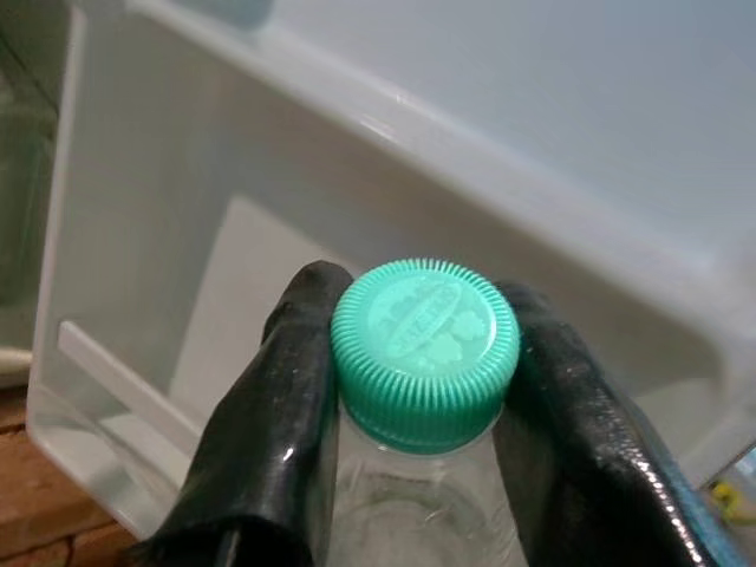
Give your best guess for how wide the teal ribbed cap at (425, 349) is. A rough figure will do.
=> 1 inch
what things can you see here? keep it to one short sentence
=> a clear bottle with a ribbed screw cap held between two black gripper fingers, a white plastic bin and part of a brown surface.
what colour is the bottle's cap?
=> teal green
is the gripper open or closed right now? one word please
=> closed
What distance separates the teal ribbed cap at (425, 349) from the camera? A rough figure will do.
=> 3 inches
